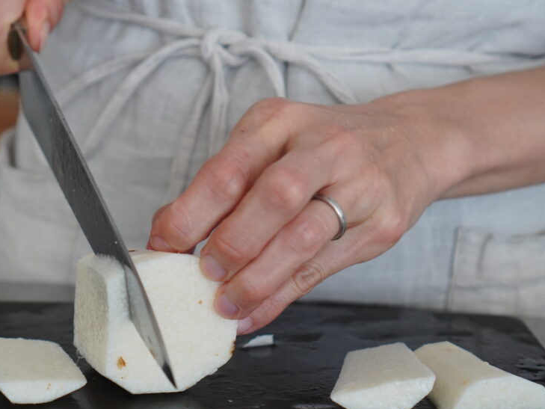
Out of the spot at pixel column 470, row 232 and the kitchen knife at column 81, row 188, which one is the farther away? Farther: the spot at pixel column 470, row 232
How much is the distance from the white vegetable chunk at column 170, row 312 to the spot at pixel column 457, row 123 in millimeters? Roughly 188 millimeters in a straight line.
I need to know if the white vegetable chunk at column 170, row 312 is closer than 900 millimeters to the camera. yes
How far is the kitchen knife at column 81, row 188 located from the spot at pixel column 470, row 232 in millimeters? My estimate is 257 millimeters.
Identify whichever of the spot at pixel column 404, row 369 and the spot at pixel column 335, row 81 lies farther from the camera. Farther: the spot at pixel column 335, row 81
Give me the depth of the spot at pixel column 457, row 123. (in millimeters) Maybe 661 millimeters.
